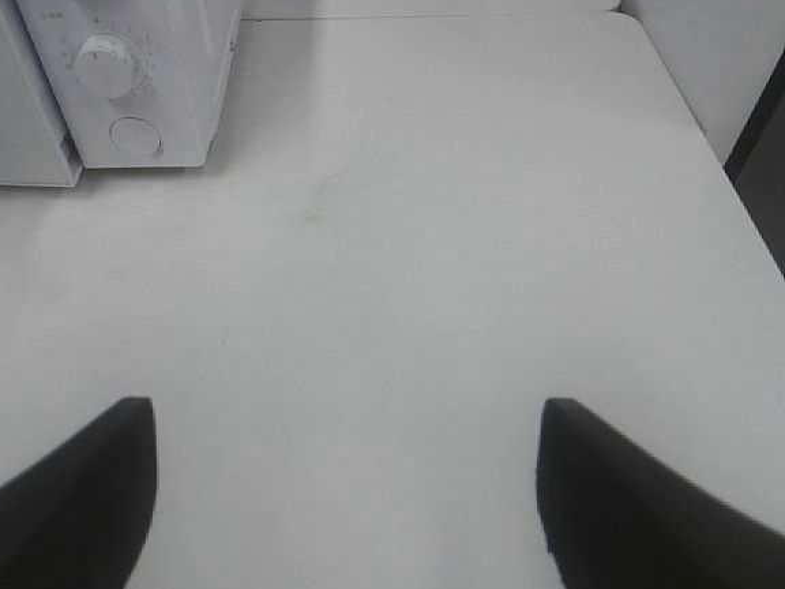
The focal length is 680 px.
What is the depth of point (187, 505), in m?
0.359
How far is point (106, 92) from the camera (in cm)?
45.1
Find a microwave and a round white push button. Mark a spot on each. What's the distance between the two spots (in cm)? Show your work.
Microwave: pixel (53, 71), depth ≈ 45.8 cm
Round white push button: pixel (135, 137), depth ≈ 49.6 cm
Offset across the image ≈ 5.5 cm
Depth offset = 49.6 - 45.8 = 3.8 cm
Straight-line distance = √(offset across the image² + depth offset²) = √(5.5² + 3.8²) = 6.7 cm
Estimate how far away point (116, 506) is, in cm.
9.8
